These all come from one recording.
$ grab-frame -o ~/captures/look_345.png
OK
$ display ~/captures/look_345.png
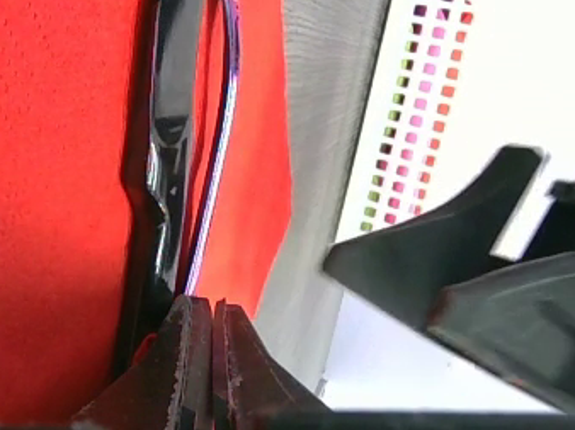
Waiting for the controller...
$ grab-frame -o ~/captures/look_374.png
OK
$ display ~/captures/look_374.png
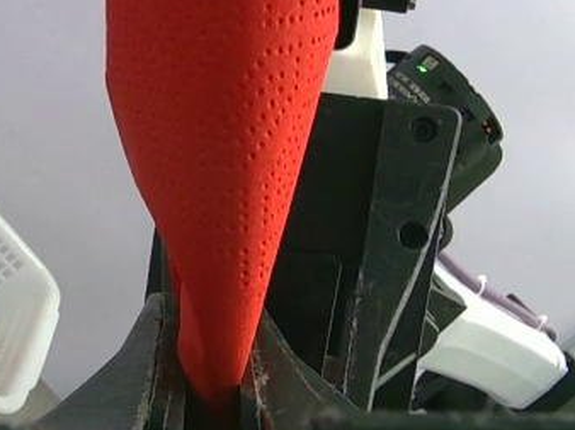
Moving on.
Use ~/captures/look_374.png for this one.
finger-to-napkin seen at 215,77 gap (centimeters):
8
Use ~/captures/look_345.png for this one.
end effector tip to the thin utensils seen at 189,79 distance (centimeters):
5
